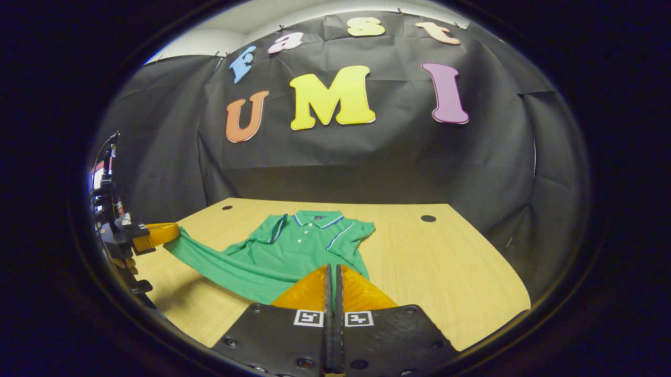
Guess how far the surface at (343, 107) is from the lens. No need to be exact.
Approx. 477 millimeters
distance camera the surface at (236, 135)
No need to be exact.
Approx. 581 millimeters
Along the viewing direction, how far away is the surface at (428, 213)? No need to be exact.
Approx. 452 millimeters
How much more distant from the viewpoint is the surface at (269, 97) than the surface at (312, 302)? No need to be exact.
Approx. 445 millimeters
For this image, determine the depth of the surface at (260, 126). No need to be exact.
Approx. 556 millimeters
